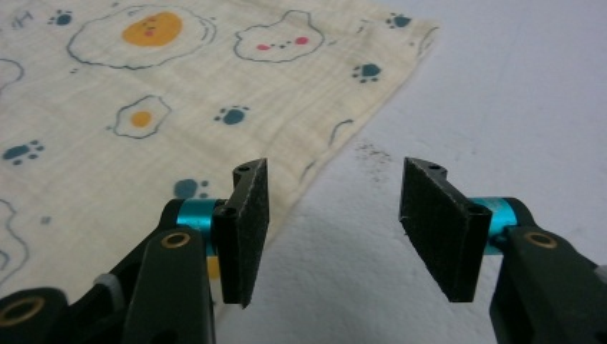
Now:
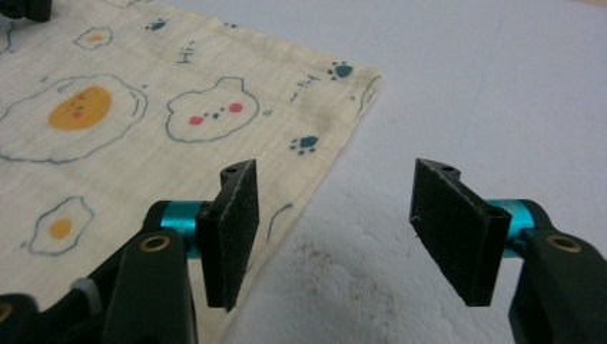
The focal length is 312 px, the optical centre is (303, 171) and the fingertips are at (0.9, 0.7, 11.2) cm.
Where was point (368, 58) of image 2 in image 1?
[425, 12]
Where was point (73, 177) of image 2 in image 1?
[149, 81]
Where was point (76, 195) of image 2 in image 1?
[154, 95]
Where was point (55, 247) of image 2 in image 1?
[137, 132]
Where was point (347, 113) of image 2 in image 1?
[407, 54]
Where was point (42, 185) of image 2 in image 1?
[121, 85]
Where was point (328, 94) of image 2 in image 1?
[388, 37]
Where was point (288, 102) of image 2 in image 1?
[354, 34]
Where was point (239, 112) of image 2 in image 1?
[305, 44]
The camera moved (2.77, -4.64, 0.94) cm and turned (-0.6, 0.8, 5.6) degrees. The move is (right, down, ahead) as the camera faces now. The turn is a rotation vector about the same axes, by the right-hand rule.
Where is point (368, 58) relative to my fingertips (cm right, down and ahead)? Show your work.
Match in image 1: (425, 12)
Lens distortion: small
Corrected for the turn = (425, 12) rotated by (0.6, -0.8, -5.6) degrees = (404, -2)
Shift in y = -2 - 58 = -60 px
Pixels from centre = -2 - 171 = -173 px
Depth = (focal length × move down - pixels from centre × move ahead) / shift = (312 × (-4.64) - (-173) × 0.94) / (-60) = (-1447.68 - (-162.62)) / (-60) = -1285.06 / (-60) = 21.4 cm
Right of the camera = (x - centre x) × depth / focal length = (368 - 303) × 21.4 / 312 = 4.5 cm
Down from the camera = (y - centre y) × depth / focal length = (58 - 171) × 21.4 / 312 = -7.8 cm
Offset = (right, down, depth) - fingertips = (4.5, -7.8, 21.4) - (0.9, 0.7, 11.2) = (3.6, -8.5, 10.2) cm
Between the fingers? no
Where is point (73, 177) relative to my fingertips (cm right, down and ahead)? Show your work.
Match in image 1: (149, 81)
Lens distortion: small
Corrected for the turn = (149, 81) rotated by (0.6, -0.8, -5.6) degrees = (135, 93)
Shift in y = 93 - 177 = -84 px
Pixels from centre = 93 - 171 = -78 px
Depth = (focal length × move down - pixels from centre × move ahead) / shift = (312 × (-4.64) - (-78) × 0.94) / (-84) = (-1447.68 - (-73.32)) / (-84) = -1374.36 / (-84) = 16.4 cm
Right of the camera = (x - centre x) × depth / focal length = (73 - 303) × 16.4 / 312 = -12.1 cm
Down from the camera = (y - centre y) × depth / focal length = (177 - 171) × 16.4 / 312 = 0.3 cm
Offset = (right, down, depth) - fingertips = (-12.1, 0.3, 16.4) - (0.9, 0.7, 11.2) = (-13.0, -0.4, 5.2) cm
Between the fingers? no
